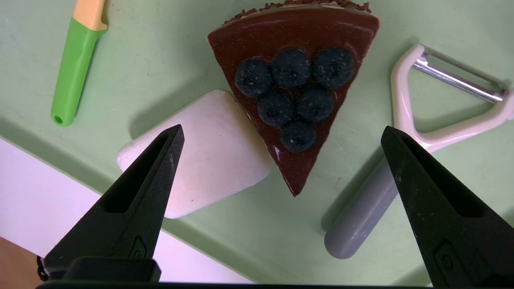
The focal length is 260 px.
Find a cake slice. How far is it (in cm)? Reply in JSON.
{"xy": [290, 47], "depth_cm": 10.2}
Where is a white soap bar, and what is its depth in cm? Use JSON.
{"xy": [225, 159], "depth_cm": 14.9}
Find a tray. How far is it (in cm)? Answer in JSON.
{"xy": [258, 231], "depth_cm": 20.6}
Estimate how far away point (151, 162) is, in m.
0.091
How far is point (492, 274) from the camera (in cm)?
6.0
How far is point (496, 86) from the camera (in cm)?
13.8
